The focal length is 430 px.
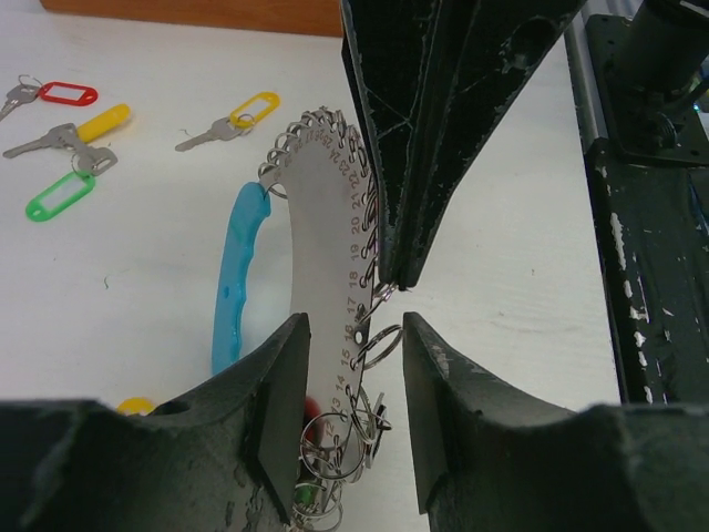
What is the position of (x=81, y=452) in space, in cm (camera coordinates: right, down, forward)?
(-2.1, 1.4, 3.2)

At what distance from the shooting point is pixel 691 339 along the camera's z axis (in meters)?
0.248

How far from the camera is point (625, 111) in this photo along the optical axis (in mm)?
343

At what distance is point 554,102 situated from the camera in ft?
1.192

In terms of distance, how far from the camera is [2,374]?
0.230 m

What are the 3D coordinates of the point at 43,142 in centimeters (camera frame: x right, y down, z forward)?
(-23.9, -9.2, 32.1)

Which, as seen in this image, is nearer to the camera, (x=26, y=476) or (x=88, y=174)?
(x=26, y=476)

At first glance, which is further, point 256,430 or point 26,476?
point 256,430

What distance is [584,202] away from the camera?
305mm

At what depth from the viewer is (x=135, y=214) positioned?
290 millimetres

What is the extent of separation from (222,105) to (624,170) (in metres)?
0.316

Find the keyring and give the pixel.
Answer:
(320, 223)

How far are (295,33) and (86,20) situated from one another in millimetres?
203

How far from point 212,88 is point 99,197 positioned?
134mm

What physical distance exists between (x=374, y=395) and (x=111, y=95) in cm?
32.5

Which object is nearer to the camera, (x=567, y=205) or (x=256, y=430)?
(x=256, y=430)

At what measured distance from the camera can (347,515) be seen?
199 mm

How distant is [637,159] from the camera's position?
0.319 metres
